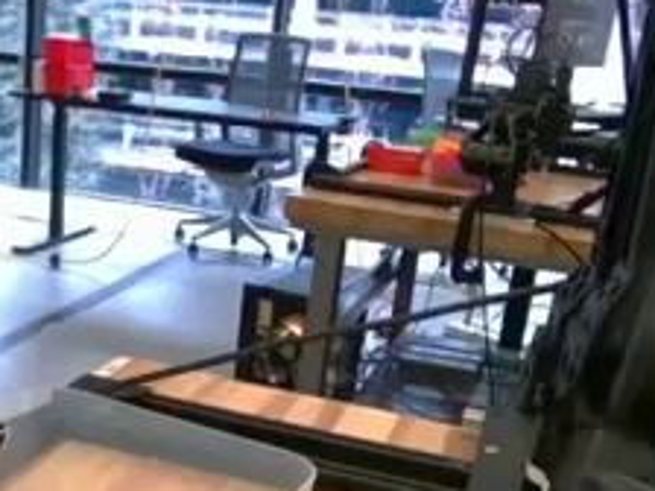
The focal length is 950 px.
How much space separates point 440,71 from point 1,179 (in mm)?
2549

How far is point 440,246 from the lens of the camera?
187.4 cm

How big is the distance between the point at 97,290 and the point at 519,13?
1984 millimetres

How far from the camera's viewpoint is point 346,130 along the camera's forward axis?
4473 mm

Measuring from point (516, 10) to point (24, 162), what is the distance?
9.386ft

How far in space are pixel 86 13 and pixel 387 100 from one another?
1.685 metres

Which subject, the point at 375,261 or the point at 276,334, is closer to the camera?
the point at 276,334

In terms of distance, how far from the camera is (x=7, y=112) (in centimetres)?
522.9

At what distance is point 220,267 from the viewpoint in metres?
4.637

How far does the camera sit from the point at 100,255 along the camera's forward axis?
4565 millimetres

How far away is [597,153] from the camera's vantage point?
2.514 m

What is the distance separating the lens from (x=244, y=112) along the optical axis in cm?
445.6

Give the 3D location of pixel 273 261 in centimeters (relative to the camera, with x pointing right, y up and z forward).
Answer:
(-28.1, -8.4, 469.8)

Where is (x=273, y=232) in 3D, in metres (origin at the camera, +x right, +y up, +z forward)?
(-0.289, 0.060, 4.842)

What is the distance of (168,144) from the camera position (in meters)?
4.973

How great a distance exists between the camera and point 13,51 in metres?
5.156

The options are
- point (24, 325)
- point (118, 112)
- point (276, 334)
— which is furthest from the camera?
point (118, 112)

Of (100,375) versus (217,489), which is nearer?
(217,489)

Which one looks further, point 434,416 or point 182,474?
point 434,416

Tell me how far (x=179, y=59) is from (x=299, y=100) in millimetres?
724

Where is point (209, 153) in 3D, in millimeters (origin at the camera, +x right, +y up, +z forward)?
(-570, 427, 4496)

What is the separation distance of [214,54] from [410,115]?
104.7 cm

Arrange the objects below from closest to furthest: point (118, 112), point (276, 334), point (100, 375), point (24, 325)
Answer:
point (100, 375) → point (276, 334) → point (24, 325) → point (118, 112)
